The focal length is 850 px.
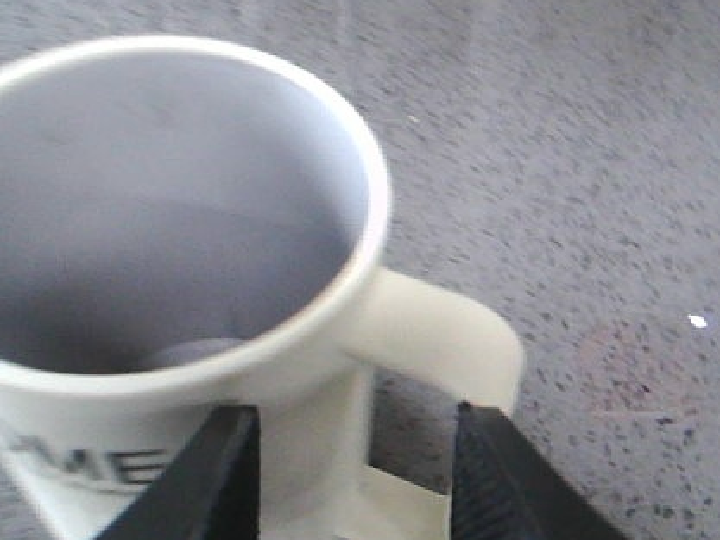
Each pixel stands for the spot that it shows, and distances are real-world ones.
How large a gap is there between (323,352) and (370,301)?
0.040 feet

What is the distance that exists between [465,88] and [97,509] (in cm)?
22.0

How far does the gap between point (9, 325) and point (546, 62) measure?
0.232 m

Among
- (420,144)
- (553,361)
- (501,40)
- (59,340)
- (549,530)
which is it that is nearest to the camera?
(549,530)

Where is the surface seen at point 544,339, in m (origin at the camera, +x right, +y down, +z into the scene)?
(0.053, 0.020, 0.243)

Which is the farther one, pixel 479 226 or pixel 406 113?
pixel 406 113

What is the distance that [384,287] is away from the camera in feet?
0.457

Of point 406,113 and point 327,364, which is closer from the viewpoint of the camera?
point 327,364

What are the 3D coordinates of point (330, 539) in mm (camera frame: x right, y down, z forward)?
(-6, 58, 186)

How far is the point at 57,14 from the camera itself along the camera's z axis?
0.341 m

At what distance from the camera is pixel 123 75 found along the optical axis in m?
0.167

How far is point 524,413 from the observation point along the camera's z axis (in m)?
0.227

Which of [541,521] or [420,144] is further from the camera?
[420,144]

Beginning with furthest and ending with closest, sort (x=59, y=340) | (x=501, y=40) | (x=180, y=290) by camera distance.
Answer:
1. (x=501, y=40)
2. (x=180, y=290)
3. (x=59, y=340)

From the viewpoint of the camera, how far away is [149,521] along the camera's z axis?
0.283ft

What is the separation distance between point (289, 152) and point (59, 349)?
2.75 inches

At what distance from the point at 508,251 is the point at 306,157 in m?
0.113

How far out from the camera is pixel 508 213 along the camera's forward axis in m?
0.275

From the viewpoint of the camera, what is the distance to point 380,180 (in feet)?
0.474

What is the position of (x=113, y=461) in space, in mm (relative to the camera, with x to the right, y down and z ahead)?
(-38, 29, 131)

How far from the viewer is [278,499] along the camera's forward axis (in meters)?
0.151

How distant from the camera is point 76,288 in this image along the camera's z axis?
19.0cm

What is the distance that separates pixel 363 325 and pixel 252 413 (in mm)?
27
